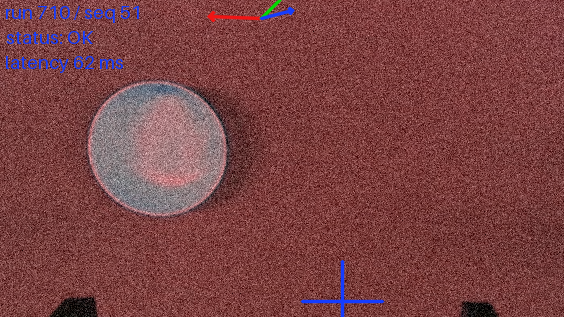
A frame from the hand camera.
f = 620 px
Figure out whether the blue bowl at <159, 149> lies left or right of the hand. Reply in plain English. In this image, the blue bowl at <159, 149> sits on the gripper's left.
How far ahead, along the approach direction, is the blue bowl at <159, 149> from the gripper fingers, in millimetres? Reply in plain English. The along-axis distance from the fingertips to the blue bowl at <159, 149> works out to 412 mm.
